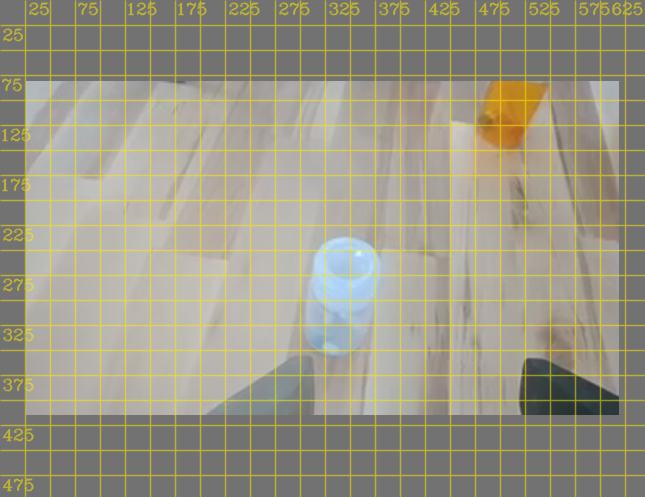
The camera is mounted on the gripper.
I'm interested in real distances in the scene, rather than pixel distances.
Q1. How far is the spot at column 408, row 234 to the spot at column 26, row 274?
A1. About 224 millimeters

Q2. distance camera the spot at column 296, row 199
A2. About 369 millimeters

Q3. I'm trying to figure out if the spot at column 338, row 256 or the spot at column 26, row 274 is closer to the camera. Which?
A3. The spot at column 338, row 256

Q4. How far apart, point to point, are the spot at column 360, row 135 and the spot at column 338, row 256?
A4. About 178 millimeters

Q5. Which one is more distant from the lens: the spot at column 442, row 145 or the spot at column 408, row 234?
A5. The spot at column 442, row 145

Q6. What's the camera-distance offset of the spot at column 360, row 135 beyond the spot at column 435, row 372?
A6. About 122 millimeters

